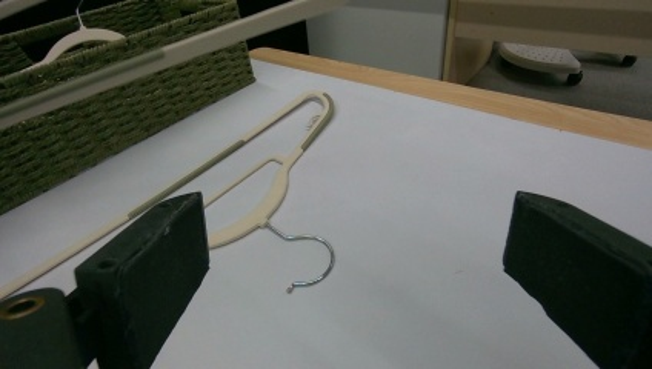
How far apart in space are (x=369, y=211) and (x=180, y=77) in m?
0.327

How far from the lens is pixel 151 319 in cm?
7.0

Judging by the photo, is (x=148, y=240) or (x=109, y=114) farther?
(x=109, y=114)

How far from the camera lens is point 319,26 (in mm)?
1684

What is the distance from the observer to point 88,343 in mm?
60

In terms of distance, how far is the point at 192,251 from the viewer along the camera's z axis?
0.285 feet

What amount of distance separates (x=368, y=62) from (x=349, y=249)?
1.542 meters

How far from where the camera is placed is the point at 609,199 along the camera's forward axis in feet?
0.885

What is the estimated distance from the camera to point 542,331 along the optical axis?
0.658ft

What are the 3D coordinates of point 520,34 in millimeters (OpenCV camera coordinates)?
(724, -556, 1232)

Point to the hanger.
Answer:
[279, 180]

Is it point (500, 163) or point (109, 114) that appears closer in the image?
point (500, 163)

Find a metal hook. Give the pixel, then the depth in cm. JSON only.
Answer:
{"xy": [332, 257], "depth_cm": 26.0}

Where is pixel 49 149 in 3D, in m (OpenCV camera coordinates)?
(-0.303, -0.038, 0.365)

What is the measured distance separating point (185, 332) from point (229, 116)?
1.006 ft

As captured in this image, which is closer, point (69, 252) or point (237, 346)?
point (237, 346)

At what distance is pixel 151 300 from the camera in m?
0.070

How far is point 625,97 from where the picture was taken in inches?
56.01

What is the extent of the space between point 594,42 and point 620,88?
0.566 meters
